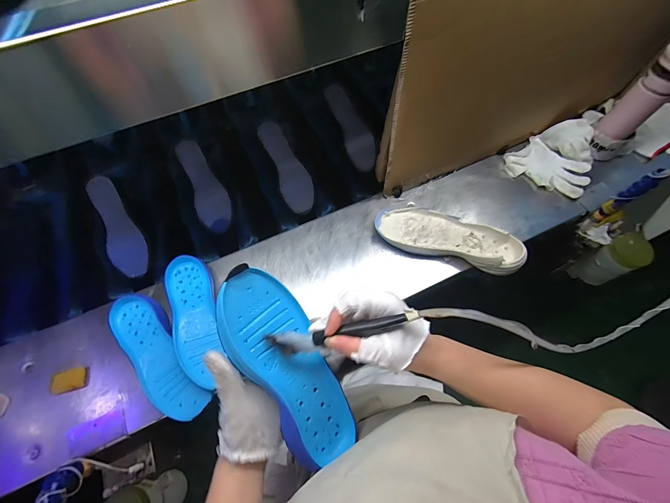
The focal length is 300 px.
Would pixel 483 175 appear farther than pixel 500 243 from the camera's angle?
Yes

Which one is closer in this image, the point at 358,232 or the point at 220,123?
the point at 358,232

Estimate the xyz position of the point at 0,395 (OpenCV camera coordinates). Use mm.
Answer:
(-564, 243, 510)

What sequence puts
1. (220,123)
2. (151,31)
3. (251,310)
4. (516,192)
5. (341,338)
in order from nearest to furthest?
(341,338) < (251,310) < (151,31) < (516,192) < (220,123)

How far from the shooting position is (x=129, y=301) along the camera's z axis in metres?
0.55

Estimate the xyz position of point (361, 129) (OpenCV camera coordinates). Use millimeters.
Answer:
(67, -309, 764)

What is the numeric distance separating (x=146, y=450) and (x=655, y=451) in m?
0.68

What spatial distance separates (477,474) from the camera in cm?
21.5

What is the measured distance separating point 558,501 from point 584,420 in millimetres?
145

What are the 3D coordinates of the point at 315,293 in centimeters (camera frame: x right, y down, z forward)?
(-3.7, 8.2, 59.2)

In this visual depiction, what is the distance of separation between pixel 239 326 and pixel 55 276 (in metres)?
0.62

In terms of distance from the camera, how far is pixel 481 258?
22.54 inches

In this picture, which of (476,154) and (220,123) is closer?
(476,154)

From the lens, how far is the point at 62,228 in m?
0.72

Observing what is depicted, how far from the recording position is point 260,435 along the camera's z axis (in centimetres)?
32.3

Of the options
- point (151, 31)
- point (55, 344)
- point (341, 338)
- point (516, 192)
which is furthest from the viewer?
point (516, 192)

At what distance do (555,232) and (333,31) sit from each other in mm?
805

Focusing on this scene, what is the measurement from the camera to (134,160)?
0.80 meters

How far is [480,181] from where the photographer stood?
0.71 m

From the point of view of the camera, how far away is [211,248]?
27.04 inches

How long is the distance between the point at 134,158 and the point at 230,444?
0.79 m

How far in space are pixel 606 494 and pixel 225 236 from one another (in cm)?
68.3

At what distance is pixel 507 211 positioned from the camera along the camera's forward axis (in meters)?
0.67
